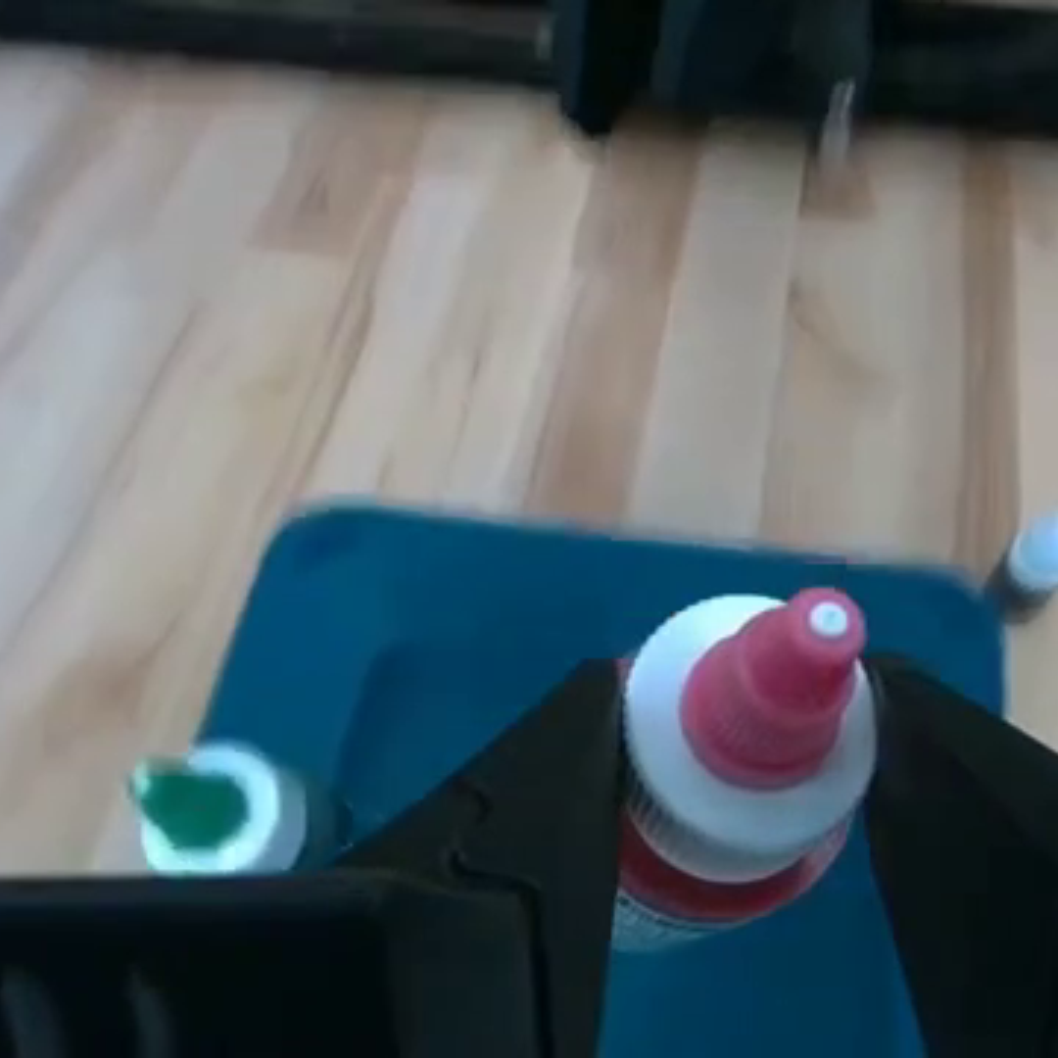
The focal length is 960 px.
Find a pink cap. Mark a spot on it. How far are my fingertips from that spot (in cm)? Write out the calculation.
Where the fingertips would meet: at (753, 704), depth ≈ 11.0 cm
Pink cap: at (771, 680), depth ≈ 8.3 cm
Ahead = object depth - fingertip depth = 8.3 - 11.0 = -2.7 cm
Right of the fingertips ≈ -0.1 cm
Down from the fingertips ≈ -0.7 cm
Distance = √(ahead² + right² + down²) = √((-2.7)² + (-0.1)² + (-0.7)²) = 2.8 cm
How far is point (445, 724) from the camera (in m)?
0.29
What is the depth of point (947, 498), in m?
0.33
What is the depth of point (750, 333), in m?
0.37
